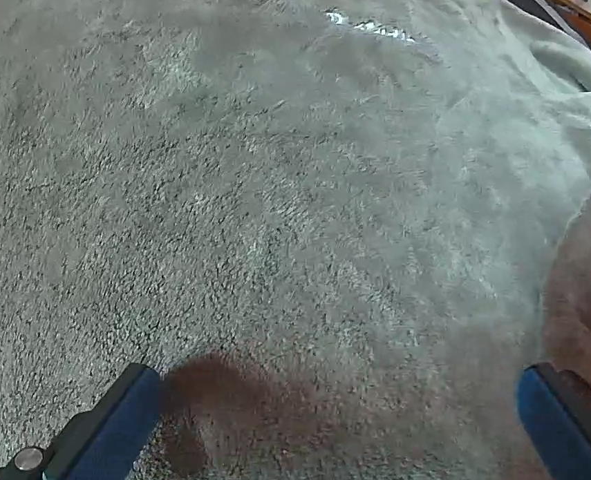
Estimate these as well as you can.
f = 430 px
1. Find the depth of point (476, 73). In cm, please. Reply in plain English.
The distance from the camera to point (476, 73) is 26.6 cm.
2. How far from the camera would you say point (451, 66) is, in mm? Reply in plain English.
The distance between the lens and point (451, 66) is 259 mm.
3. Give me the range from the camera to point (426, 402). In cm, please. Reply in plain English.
From the lens, point (426, 402) is about 13.4 cm away.
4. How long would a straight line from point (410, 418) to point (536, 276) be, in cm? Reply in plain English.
A string stretched from point (410, 418) to point (536, 276) would measure 10.1 cm.
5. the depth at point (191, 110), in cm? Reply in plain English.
The distance from the camera to point (191, 110) is 17.6 cm.
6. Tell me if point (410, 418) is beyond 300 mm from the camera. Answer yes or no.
No.
